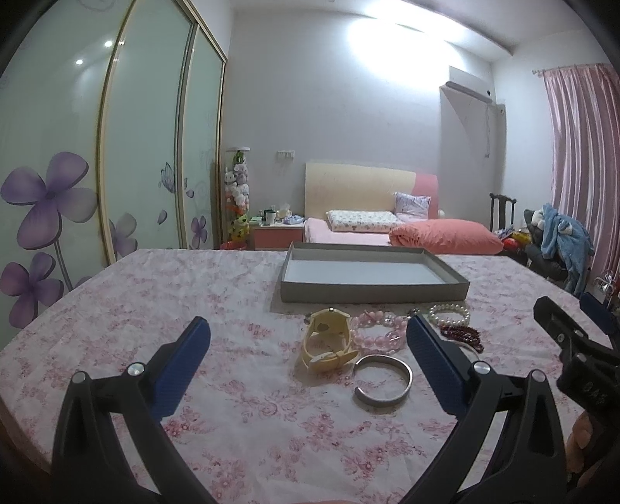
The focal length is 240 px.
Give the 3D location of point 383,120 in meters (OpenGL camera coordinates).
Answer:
(0.780, 1.387, -2.134)

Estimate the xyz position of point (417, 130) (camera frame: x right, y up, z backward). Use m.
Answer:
(1.179, 1.339, -2.168)

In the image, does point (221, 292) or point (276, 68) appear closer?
point (221, 292)

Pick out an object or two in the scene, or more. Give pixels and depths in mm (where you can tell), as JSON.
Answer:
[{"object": "wardrobe", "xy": [97, 155]}, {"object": "cream watch", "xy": [329, 341], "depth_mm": 269}, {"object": "empty grey box", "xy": [372, 292], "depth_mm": 344}]

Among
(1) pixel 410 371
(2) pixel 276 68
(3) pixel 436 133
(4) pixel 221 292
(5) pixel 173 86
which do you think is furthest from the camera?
(3) pixel 436 133

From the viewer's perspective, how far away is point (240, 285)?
40.2 centimetres

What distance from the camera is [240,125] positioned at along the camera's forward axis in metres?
2.090

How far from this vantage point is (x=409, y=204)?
7.306 feet

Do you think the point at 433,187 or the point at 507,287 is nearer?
the point at 507,287

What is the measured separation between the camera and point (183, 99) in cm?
121.3

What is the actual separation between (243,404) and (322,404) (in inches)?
2.78

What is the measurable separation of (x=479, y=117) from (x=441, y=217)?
1538 millimetres

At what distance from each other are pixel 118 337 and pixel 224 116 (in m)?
2.438

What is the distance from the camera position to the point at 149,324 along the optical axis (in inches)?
10.33

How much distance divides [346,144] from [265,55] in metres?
1.353

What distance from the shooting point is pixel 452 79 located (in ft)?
6.001

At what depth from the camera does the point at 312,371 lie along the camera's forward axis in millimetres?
221

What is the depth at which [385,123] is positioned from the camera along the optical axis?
2.144 meters
